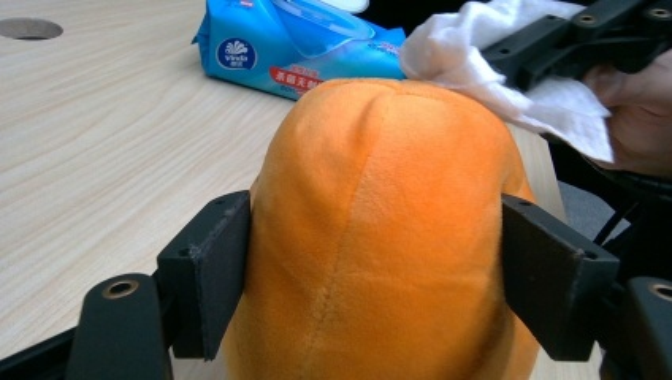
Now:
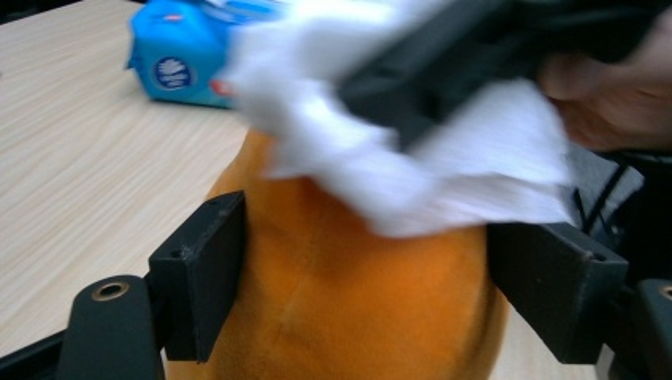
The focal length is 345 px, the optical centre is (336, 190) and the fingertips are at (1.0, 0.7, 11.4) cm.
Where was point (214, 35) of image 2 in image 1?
[283, 25]
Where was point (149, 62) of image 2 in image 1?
[216, 40]
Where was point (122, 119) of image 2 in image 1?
[181, 89]
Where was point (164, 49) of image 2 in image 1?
[233, 31]
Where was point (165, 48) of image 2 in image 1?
[235, 29]
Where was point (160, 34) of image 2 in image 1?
[233, 16]
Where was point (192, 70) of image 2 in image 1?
[255, 54]
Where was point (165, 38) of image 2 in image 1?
[237, 21]
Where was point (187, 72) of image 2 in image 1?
[248, 55]
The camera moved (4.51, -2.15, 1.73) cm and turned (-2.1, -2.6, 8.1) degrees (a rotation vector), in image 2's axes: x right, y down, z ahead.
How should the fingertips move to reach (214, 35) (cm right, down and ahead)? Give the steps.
In image 1: (283, 25)
Lens distortion: small
Without the rotation = (283, 25) rotated by (2.1, 2.6, -8.1) degrees = (274, 19)
Shift in x = 274 - 214 = 60 px
Pixels from centre = 274 - 336 = -62 px
Depth = (focal length · move right - pixels from centre · move ahead) / shift = (345 · 4.51 - (-62) · 1.73) / 60 = (1555.95 - (-107.26)) / 60 = 1663.21 / 60 = 27.7 cm
Right of the camera = (x - centre x) · depth / focal length = (214 - 336) · 27.7 / 345 = -9.8 cm
Down from the camera = (y - centre y) · depth / focal length = (35 - 190) · 27.7 / 345 = -12.4 cm
From the fingertips = (right, down, depth) - fingertips = (-9.8, -12.4, 27.7) - (1.0, 0.7, 11.4) = (-10.8, -13.1, 16.3) cm
Between the fingers? no
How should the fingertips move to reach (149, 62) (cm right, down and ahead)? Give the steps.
In image 1: (216, 40)
Lens distortion: small
Without the rotation = (216, 40) rotated by (2.1, 2.6, -8.1) degrees = (211, 45)
Shift in x = 211 - 149 = 62 px
Pixels from centre = 211 - 336 = -125 px
Depth = (focal length · move right - pixels from centre · move ahead) / shift = (345 · 4.51 - (-125) · 1.73) / 62 = (1555.95 - (-216.25)) / 62 = 1772.2 / 62 = 28.6 cm
Right of the camera ≈ -15.5 cm
Down from the camera ≈ -10.8 cm
From the fingertips = (right, down, depth) - fingertips = (-15.5, -10.8, 28.6) - (1.0, 0.7, 11.4) = (-16.5, -11.5, 17.2) cm
Between the fingers? no
